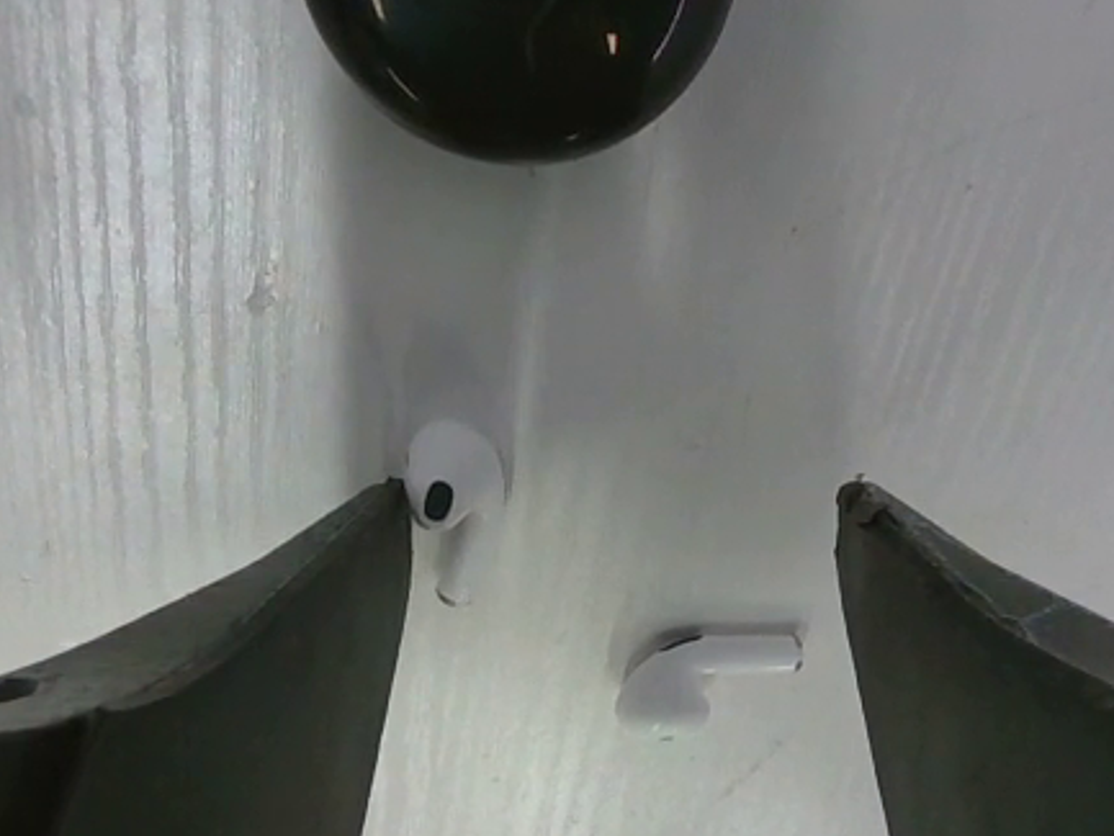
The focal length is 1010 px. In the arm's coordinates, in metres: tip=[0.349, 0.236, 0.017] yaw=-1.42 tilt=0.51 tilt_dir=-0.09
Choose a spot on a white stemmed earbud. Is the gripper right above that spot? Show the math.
White stemmed earbud: pixel (662, 695)
Going straight down, the gripper lands at: (617, 479)
Gap right in the image: about 0.007 m
Gap up in the image: about -0.040 m
Image right, in the arm's axes = (cos(yaw), sin(yaw)) = (cos(-1.42), sin(-1.42)) = (0.150, -0.989)
Image up, in the arm's axes = (-sin(yaw), cos(yaw)) = (0.989, 0.150)
Move = gap right * image right + gap up * image up = 0.007 * (0.150, -0.989) + (-0.040) * (0.989, 0.150) = (-0.039, -0.013) m
Goal = tip + move = (0.349, 0.236) + (-0.039, -0.013) = (0.310, 0.223) m
Length of the move = sqrt((-0.039)^2 + (-0.013)^2) = 0.041 m
Lined up (within 0.02 m)? 0.041 >= 0.02, so no
